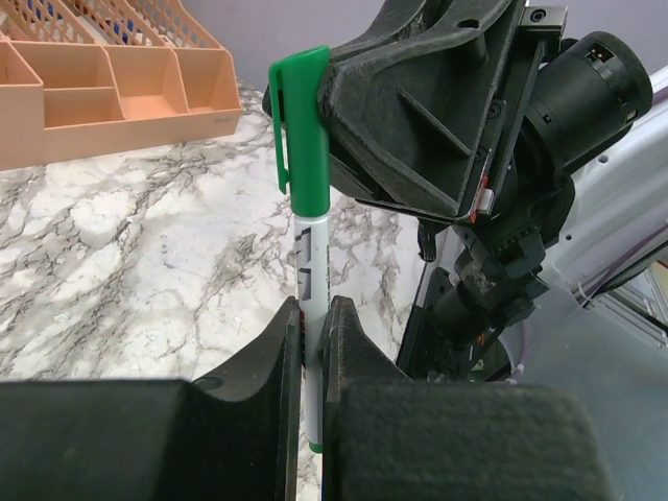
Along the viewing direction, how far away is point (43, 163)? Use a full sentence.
Point (43, 163) is at a depth of 39.8 cm.
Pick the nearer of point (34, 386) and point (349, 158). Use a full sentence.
Comparing how far point (34, 386) and point (349, 158) are from the camera, the nearer is point (34, 386).
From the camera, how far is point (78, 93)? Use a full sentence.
The camera is separated from point (78, 93) by 40.1 cm.
